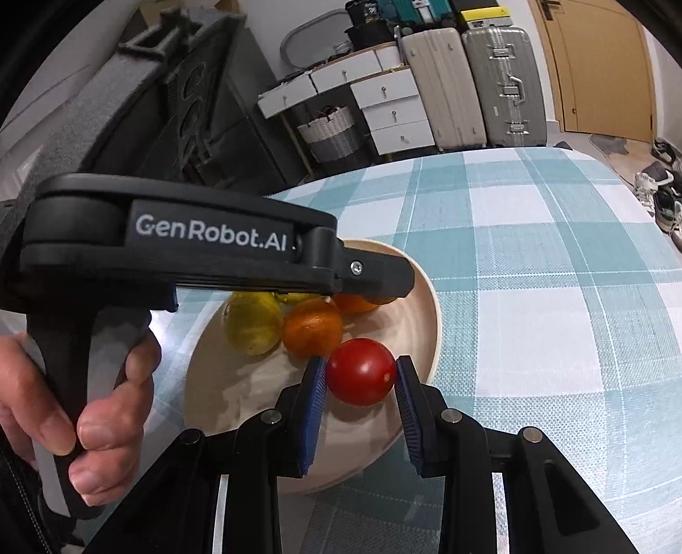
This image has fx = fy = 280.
What's the depth of the spot at x=503, y=211 in this frame? [cm] No need to be exact. 22 cm
What's the depth of the spot at x=410, y=408 in this frame? [cm] No need to be exact. 8 cm
What's the depth of the spot at x=450, y=83 in this frame? [cm] No need to be exact. 102 cm
